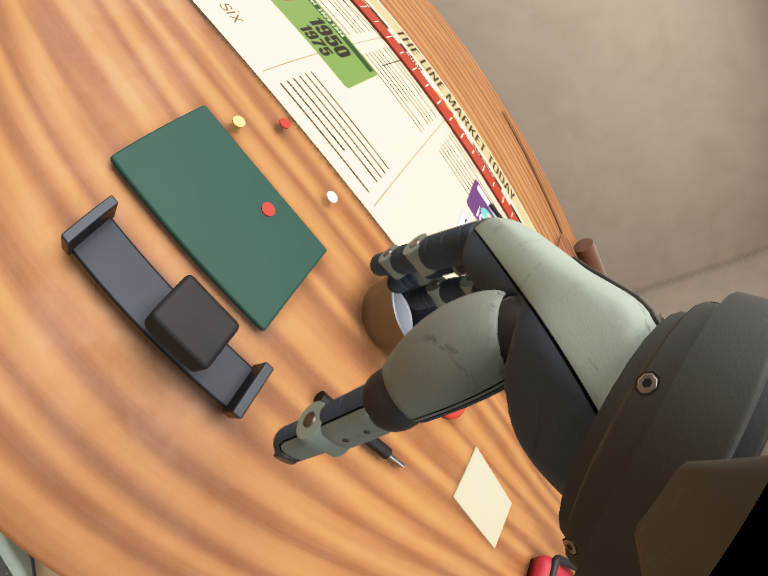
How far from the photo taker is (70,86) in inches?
8.86

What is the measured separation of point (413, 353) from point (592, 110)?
2.702m

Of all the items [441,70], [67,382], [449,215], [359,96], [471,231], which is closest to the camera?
[471,231]

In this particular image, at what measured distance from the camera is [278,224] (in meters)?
0.369

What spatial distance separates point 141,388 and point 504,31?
262.5 centimetres

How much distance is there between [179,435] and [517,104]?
2.664m

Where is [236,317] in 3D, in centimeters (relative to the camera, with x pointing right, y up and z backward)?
(-13.6, -2.7, -32.0)

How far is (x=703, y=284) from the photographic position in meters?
2.257

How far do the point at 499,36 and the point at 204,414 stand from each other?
2606mm

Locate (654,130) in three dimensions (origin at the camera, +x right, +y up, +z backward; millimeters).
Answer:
(1877, 1093, -1903)

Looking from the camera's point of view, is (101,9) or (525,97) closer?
(101,9)

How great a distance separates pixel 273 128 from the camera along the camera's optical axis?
1.351ft

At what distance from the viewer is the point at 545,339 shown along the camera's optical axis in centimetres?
6.5

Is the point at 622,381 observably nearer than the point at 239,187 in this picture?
Yes

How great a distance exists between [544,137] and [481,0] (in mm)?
1064

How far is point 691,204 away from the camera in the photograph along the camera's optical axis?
6.819 feet

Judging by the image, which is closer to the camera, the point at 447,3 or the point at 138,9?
the point at 138,9

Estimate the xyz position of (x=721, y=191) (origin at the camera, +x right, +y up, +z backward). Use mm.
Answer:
(2559, 732, -1884)

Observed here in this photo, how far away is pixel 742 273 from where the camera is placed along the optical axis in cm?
199.2

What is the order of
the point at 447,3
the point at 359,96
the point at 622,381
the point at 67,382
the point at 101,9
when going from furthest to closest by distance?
1. the point at 447,3
2. the point at 359,96
3. the point at 101,9
4. the point at 67,382
5. the point at 622,381

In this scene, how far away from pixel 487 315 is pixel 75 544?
318 millimetres

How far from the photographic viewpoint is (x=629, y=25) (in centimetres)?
153.0

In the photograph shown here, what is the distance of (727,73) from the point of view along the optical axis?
53.66 inches
